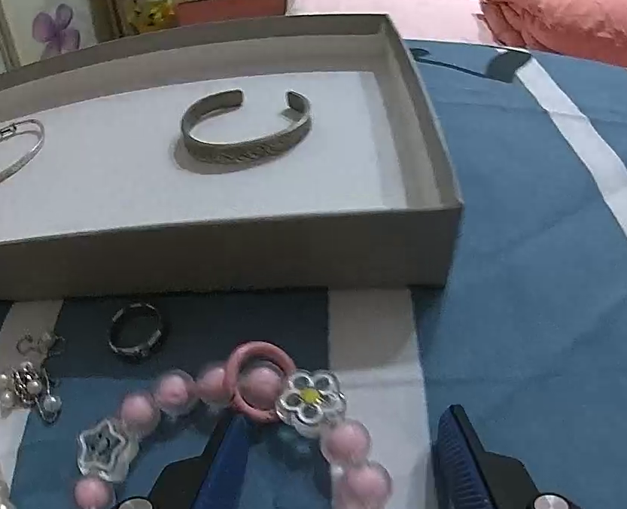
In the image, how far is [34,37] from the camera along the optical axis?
1.281 meters

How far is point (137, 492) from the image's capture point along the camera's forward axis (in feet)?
0.356

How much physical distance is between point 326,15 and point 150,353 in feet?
0.759

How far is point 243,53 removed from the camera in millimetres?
280

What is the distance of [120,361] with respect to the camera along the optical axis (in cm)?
13.9

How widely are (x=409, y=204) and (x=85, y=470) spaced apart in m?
0.146

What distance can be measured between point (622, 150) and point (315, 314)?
7.83 inches

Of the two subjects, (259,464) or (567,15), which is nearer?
(259,464)

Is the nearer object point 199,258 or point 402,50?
point 199,258

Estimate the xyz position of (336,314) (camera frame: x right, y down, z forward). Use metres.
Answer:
(0.007, 0.019, 0.146)

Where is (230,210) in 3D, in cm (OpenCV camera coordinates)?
(-3.3, -1.8, 18.4)

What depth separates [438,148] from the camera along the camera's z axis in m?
0.158

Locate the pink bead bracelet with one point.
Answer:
[263, 483]

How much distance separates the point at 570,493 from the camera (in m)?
0.098

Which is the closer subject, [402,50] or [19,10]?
[402,50]

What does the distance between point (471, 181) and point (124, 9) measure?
212.4 cm

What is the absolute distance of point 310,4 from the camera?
4.393 feet

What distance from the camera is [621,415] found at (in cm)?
11.2
